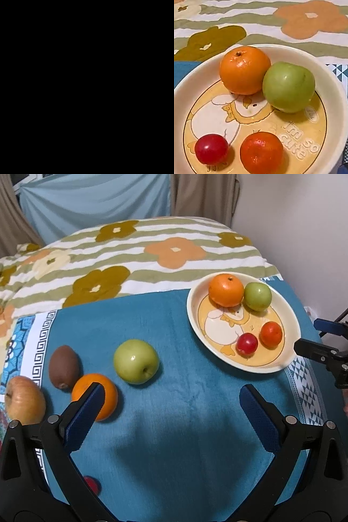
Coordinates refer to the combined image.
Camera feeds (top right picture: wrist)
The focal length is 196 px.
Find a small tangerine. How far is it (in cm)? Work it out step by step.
Pixel: (261, 153)
Endpoints: (239, 154), (285, 154)
Span in the image = 285 - 239 = 46 px
Actual span ≈ 3.9 cm
Depth = focal length · actual span / span in the image = 196 · 3.9 / 46 = 16.6 cm
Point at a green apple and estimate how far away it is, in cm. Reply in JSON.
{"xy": [289, 87], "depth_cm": 17.9}
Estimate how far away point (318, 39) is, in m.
0.574
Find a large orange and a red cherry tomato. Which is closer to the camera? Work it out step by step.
Large orange: at (245, 69), depth ≈ 20.4 cm
Red cherry tomato: at (211, 148), depth ≈ 17.7 cm
Comparison: 17.7 < 20.4
Closer to the camera: red cherry tomato
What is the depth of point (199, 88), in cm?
24.9
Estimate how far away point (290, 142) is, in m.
0.190
